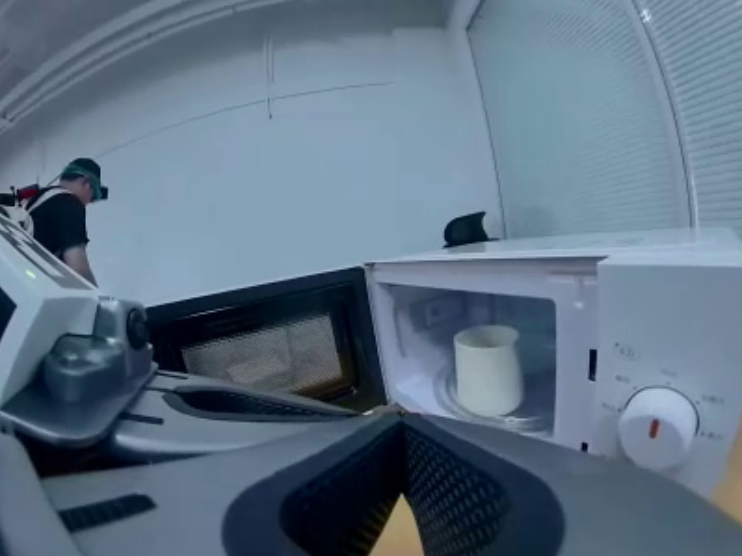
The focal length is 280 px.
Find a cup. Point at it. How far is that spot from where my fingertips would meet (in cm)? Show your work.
Where the fingertips would meet: pixel (384, 415), depth ≈ 10.7 cm
Cup: pixel (486, 365), depth ≈ 31.2 cm
Forward = object depth − fingertip depth = 31.2 − 10.7 = 20.5 cm
Right of the fingertips ≈ 10.5 cm
Down from the fingertips ≈ 4.3 cm
Total distance = √(forward² + right² + down²) = √(20.5² + 10.5² + 4.3²) = 23.4 cm
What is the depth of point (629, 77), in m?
0.618
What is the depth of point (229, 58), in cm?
160.7
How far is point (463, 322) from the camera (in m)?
0.575
